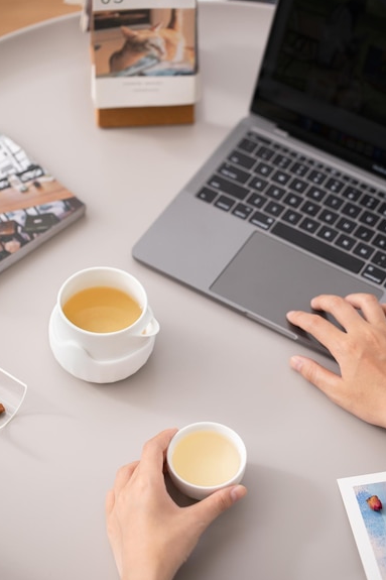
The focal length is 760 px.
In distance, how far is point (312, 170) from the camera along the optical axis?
43.5 inches

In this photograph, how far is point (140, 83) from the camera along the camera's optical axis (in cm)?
112

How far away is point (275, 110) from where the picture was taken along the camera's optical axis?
114 cm

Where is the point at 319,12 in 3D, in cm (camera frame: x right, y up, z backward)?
(17, 38, -103)

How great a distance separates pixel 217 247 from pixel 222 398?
8.7 inches

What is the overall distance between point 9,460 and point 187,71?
0.61m

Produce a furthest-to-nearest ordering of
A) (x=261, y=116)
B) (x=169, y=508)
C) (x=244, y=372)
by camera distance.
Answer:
(x=261, y=116), (x=244, y=372), (x=169, y=508)

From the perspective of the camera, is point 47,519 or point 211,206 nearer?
point 47,519

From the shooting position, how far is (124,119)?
1.16m

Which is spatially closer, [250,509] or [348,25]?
[250,509]

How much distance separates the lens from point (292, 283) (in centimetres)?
100

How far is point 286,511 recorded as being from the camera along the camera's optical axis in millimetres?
829

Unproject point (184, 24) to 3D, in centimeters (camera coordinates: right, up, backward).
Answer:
(-1, 38, -108)

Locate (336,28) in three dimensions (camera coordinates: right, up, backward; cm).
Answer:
(20, 36, -104)

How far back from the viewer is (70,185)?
1088 millimetres

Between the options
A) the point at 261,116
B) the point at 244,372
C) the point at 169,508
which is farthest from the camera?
the point at 261,116

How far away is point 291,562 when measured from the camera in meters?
0.80

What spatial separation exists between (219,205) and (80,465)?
42 cm

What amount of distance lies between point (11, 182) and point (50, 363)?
28 cm

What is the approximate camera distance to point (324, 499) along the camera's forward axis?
2.76 ft

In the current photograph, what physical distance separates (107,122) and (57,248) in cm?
25

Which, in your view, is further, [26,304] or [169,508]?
[26,304]

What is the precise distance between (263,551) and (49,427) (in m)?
0.28
